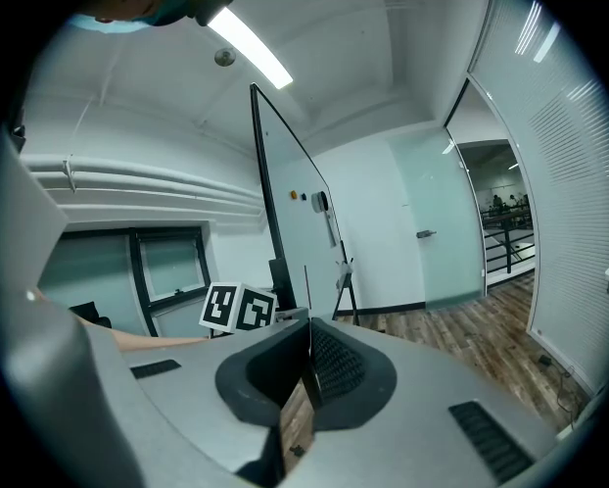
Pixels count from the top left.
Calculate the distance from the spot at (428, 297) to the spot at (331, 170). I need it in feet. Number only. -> 7.4
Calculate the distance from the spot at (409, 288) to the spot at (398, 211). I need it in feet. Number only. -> 3.4
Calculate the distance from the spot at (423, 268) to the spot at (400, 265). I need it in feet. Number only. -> 1.0
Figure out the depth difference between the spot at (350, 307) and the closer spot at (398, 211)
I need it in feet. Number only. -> 1.4
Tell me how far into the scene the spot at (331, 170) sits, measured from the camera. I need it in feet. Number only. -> 6.7
